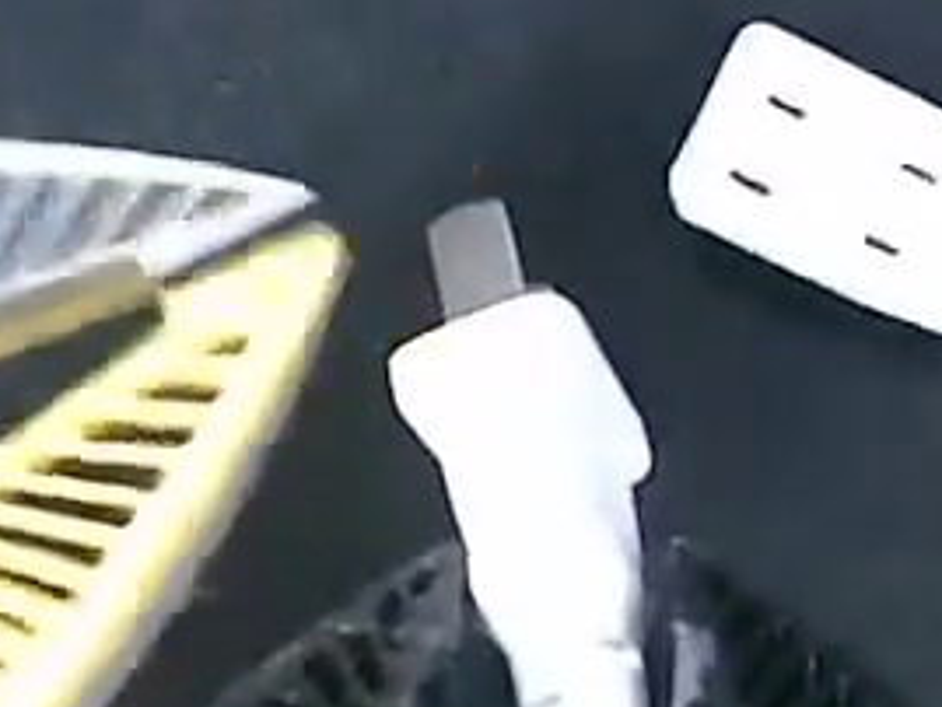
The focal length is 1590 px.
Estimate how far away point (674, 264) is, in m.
0.245
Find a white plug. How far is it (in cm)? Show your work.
Pixel: (824, 169)
Endpoints: (826, 285), (918, 97)
Apparent size = √((918 - 826)² + (285 - 97)²) = 209 px
True size ≈ 3.0 cm
Distance = focal length · true size / apparent size = 1590 · 3.0 / 209 = 22.8 cm
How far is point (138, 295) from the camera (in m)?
0.132
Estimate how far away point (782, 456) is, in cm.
25.1
